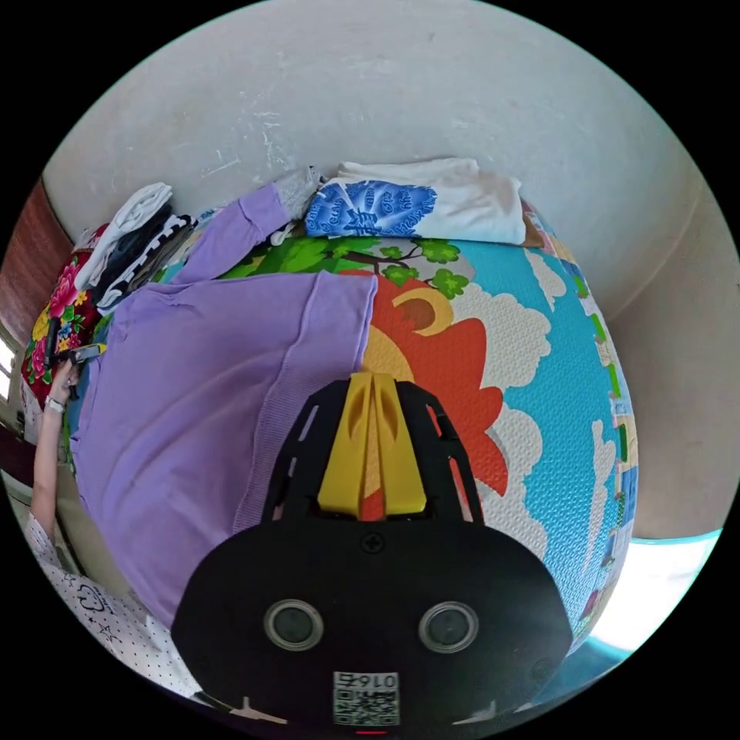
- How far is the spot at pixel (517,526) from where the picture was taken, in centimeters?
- It's about 14.6 cm away.
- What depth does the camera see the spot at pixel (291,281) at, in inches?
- Close to 10.7 in.
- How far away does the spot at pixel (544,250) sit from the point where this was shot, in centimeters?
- Roughly 29.1 cm from the viewpoint.
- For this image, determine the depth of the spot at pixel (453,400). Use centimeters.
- It's roughly 20.6 cm from the lens.
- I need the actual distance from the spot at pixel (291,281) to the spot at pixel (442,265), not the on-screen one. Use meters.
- Straight line: 0.220 m.
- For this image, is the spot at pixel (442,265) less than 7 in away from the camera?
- No.
